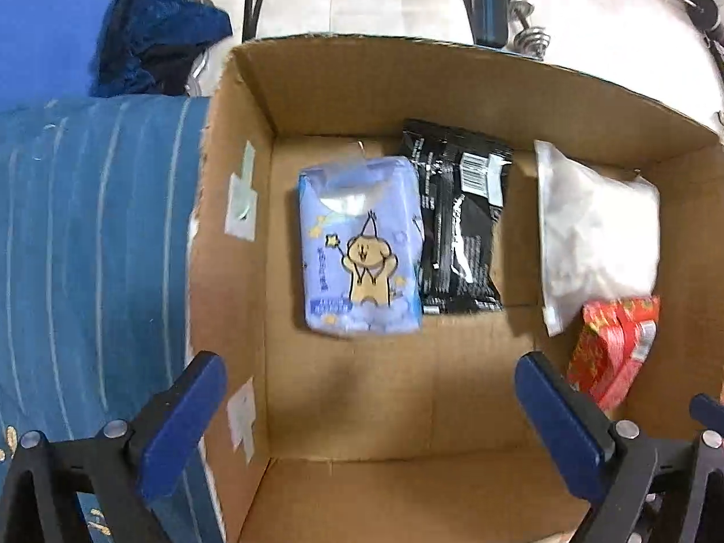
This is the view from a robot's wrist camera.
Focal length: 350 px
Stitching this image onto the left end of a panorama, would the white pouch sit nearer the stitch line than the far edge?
yes
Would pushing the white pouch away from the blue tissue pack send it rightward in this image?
yes
